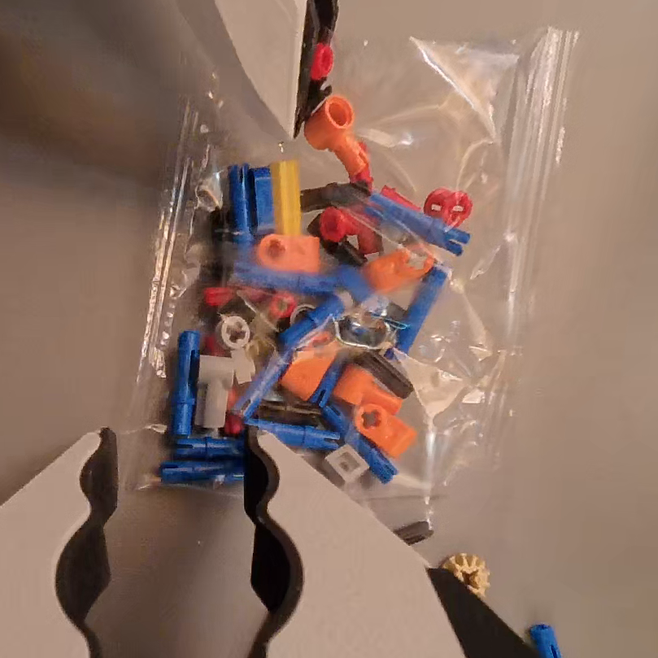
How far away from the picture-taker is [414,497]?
0.559ft

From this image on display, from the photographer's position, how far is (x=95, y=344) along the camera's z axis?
153mm

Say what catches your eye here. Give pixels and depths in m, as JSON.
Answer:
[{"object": "bag", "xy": [323, 295], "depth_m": 0.164}]

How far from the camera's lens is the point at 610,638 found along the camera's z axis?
178 millimetres

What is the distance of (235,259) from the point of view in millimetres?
164

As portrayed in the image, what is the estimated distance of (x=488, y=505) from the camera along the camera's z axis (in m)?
0.177

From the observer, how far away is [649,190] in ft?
0.720

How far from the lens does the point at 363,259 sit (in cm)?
16.9
